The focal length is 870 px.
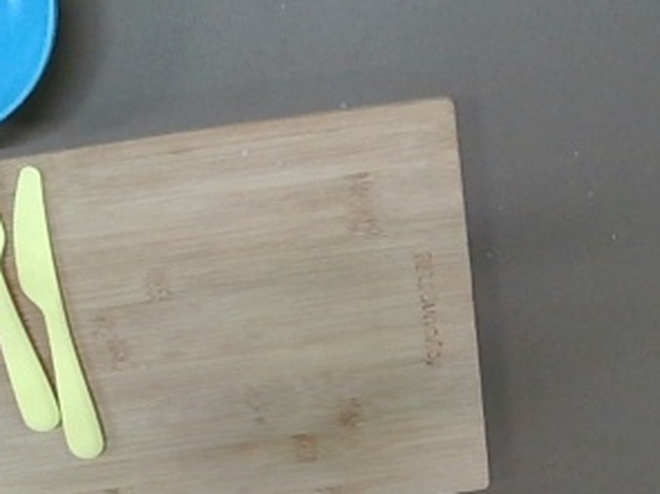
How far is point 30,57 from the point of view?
17.74 inches

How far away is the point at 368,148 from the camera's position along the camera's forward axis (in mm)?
484

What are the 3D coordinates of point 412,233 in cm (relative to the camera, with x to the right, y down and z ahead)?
(4.7, -0.7, 49.3)

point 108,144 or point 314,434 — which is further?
point 314,434

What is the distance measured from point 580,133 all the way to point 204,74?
8.38 inches

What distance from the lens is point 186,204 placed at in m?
0.488

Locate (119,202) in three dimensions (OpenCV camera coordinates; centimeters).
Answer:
(-11.6, -2.4, 48.7)

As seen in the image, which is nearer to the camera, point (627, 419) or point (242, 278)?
point (242, 278)

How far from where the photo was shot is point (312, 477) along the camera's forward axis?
519 millimetres

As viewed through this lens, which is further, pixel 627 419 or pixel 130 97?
pixel 627 419

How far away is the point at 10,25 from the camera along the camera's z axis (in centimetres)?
46.5

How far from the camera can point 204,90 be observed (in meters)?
0.491

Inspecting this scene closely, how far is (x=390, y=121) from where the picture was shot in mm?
482

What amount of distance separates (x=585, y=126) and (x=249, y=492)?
293 millimetres

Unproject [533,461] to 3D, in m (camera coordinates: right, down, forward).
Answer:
(0.129, 0.136, 0.535)

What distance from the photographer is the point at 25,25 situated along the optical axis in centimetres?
46.1

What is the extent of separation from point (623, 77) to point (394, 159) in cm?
13.6

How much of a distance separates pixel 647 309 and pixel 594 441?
8.9 cm

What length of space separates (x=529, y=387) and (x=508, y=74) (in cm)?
18.6

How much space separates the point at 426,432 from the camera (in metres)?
0.515

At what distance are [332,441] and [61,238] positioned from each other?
0.644 feet
